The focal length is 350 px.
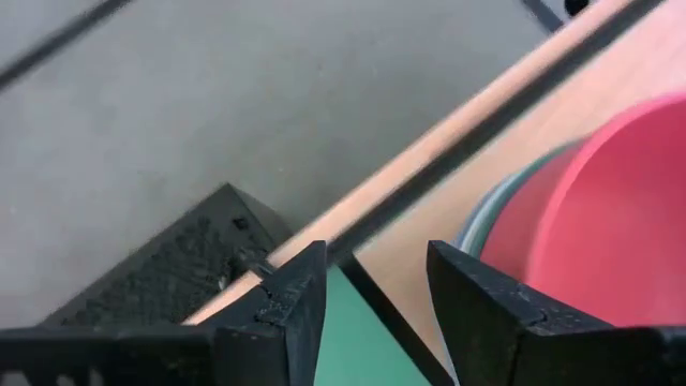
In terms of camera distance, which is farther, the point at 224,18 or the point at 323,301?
the point at 224,18

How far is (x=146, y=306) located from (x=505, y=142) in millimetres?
597

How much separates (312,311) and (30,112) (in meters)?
1.496

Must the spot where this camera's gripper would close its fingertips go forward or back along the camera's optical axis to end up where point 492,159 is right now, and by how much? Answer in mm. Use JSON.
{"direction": "forward", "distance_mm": 116}

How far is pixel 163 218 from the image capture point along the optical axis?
107.5 centimetres

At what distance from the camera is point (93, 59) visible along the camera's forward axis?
1.158 meters

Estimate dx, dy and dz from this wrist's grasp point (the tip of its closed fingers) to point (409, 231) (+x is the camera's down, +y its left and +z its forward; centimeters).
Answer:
(0.2, -3.0, 10.9)

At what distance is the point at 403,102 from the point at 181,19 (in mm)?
811

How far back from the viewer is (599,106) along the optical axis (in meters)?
0.232

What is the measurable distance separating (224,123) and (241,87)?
0.136 m

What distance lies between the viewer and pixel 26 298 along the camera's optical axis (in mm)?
1033

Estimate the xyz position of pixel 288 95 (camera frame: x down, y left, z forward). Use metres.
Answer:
(-0.330, 0.187, 1.138)

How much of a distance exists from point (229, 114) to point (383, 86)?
0.509m

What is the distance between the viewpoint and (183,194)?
1086 millimetres

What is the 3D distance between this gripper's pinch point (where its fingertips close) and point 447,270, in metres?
0.026

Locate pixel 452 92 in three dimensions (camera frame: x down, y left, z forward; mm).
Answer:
(-342, -351, 1137)

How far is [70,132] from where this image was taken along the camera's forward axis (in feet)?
3.658

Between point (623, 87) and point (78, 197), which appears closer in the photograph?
point (623, 87)

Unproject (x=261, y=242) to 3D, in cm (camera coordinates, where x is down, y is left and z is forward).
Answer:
(7.8, 14.4, 58.9)

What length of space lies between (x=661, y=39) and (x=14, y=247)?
59.29 inches

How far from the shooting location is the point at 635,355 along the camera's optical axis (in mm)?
39

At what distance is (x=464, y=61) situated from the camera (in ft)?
3.790

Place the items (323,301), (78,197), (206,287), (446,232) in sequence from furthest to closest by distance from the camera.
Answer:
(78,197) → (206,287) → (446,232) → (323,301)

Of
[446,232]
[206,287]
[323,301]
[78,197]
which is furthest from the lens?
[78,197]

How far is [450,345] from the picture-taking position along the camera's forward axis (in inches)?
3.50

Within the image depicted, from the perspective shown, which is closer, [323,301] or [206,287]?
[323,301]

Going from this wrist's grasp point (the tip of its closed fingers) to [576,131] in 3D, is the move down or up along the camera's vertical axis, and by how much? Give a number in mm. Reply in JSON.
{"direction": "up", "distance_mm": 63}
